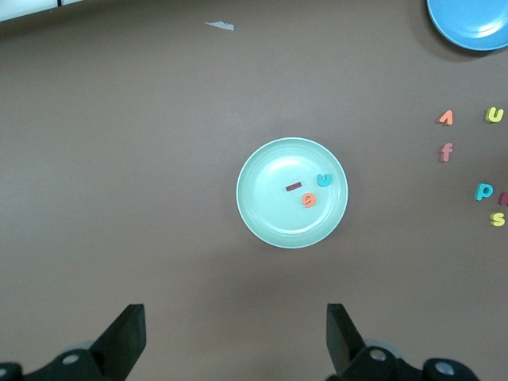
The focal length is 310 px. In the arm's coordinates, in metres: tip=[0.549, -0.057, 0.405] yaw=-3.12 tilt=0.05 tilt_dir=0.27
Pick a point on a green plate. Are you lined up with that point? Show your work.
Green plate: at (290, 168)
Where the gripper would land: (262, 205)
Offset right in the picture: about 0.049 m
Offset up in the picture: about 0.067 m
Picture right, in the arm's axes = (cos(yaw), sin(yaw)) = (cos(-3.12), sin(-3.12)) = (-1.000, -0.022)
Picture up, in the arm's axes = (-sin(yaw), cos(yaw)) = (0.022, -1.000)
Move = offset right * picture right + offset up * picture up = 0.049 * (-1.000, -0.022) + 0.067 * (0.022, -1.000) = (-0.048, -0.068) m
Goal = tip + move = (0.549, -0.057) + (-0.048, -0.068) = (0.501, -0.125) m
Length of the move = sqrt((-0.048)^2 + (-0.068)^2) = 0.083 m
Lined up (within 0.02 m)? 0.083 >= 0.02, so no
